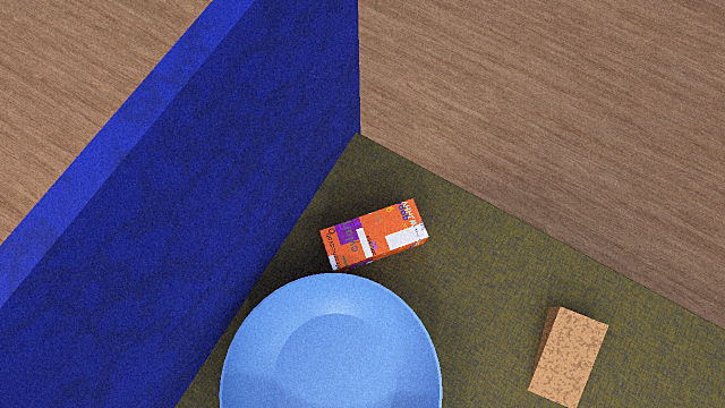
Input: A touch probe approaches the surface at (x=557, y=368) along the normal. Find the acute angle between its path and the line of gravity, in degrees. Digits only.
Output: 16
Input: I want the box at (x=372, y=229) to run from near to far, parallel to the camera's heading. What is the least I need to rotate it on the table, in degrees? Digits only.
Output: 71
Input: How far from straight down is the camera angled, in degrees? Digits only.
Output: 16
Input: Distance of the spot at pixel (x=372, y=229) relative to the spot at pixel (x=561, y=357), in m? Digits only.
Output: 0.260
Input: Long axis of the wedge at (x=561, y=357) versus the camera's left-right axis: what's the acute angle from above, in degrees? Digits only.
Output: 68
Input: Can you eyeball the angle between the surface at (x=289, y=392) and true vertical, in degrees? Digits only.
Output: 90
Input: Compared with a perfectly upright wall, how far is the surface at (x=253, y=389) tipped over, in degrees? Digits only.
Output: 50
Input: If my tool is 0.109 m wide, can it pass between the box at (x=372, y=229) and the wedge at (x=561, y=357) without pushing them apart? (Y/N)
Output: Y
